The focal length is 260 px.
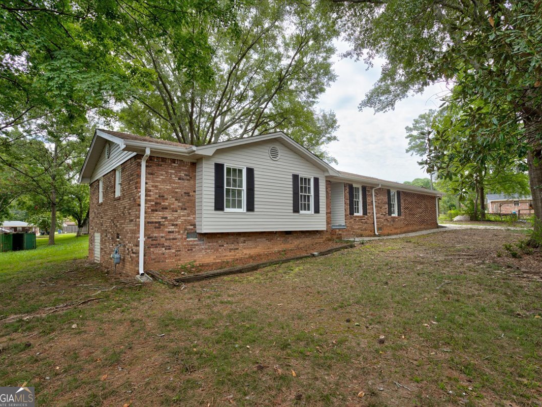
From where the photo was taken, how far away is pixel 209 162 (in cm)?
781

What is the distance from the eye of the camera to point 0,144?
34.5 ft

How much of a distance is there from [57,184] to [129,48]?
1758 cm

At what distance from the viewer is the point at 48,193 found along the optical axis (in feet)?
63.5

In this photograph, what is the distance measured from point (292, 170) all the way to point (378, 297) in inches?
237

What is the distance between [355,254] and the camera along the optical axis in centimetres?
859

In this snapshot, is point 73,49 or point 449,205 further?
point 449,205

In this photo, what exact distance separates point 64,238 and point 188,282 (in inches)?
1106

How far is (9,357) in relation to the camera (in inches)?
133

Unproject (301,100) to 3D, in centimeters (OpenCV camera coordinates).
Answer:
(226, -746, 1867)

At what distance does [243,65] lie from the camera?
1778cm

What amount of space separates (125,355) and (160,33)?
7.01 meters

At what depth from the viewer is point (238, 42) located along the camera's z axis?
52.5 feet

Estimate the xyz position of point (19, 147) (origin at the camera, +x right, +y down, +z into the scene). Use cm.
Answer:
(-1555, -344, 1646)

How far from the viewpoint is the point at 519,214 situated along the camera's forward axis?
24.6 meters

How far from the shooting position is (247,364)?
2881 mm

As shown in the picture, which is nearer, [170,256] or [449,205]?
[170,256]

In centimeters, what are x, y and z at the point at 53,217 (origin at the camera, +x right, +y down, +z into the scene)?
(-1715, 114, 2095)

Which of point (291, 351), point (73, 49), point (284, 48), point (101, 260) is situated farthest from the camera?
point (284, 48)

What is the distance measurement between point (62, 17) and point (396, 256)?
10719 millimetres

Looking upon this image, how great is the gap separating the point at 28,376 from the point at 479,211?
2888 centimetres

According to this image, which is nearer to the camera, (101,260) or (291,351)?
(291,351)

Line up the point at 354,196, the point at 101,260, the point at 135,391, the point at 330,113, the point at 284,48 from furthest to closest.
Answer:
1. the point at 330,113
2. the point at 284,48
3. the point at 354,196
4. the point at 101,260
5. the point at 135,391
